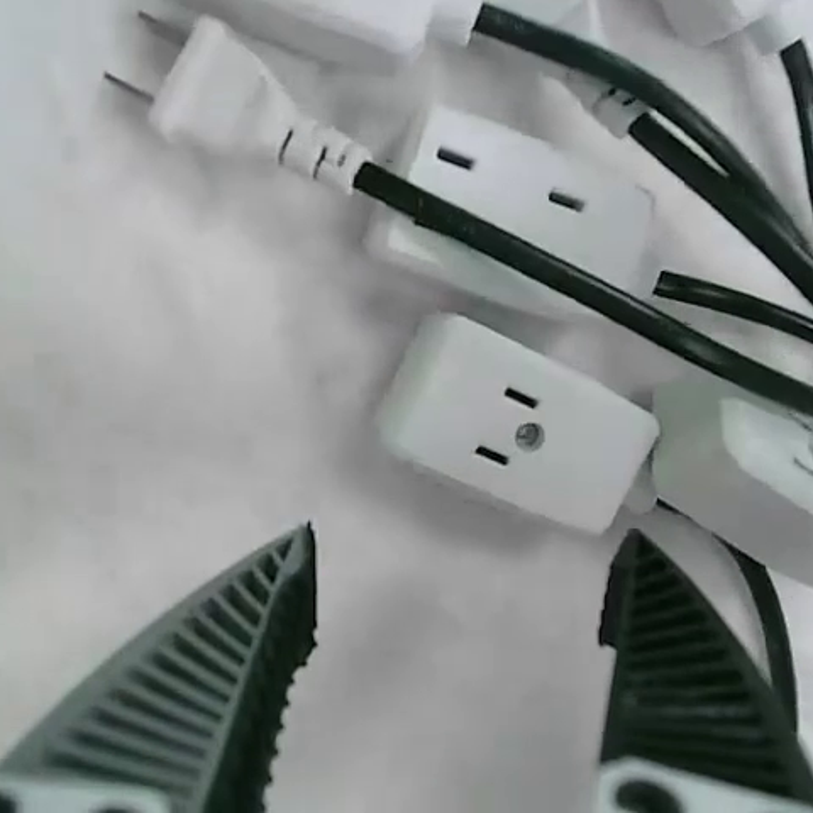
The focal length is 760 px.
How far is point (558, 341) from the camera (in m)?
0.17
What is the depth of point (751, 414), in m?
0.15
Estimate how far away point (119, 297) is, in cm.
15.7
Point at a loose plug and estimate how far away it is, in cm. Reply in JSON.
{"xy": [215, 94], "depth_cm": 14.5}
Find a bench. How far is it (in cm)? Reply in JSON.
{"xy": [22, 425], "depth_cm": 15.7}
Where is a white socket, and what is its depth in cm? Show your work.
Position in the image: (512, 425)
Edges: (399, 371), (631, 485)
Size in the image = sqrt((631 - 399)^2 + (485 - 371)^2) = 258 px
True size: about 5.2 cm
Depth = focal length * true size / size in the image = 760 * 5.2 / 258 = 15.3 cm
